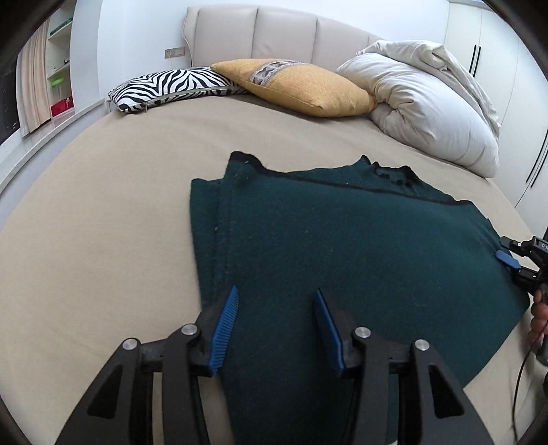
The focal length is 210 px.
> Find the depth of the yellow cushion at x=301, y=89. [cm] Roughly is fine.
About 35cm.
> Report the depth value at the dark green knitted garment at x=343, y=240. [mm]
About 143mm.
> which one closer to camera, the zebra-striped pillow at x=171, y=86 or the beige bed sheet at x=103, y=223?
The beige bed sheet.
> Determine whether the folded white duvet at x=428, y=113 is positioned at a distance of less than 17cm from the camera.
Nope.
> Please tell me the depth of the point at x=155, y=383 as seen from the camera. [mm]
About 74mm.
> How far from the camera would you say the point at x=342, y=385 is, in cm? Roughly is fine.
About 8cm.
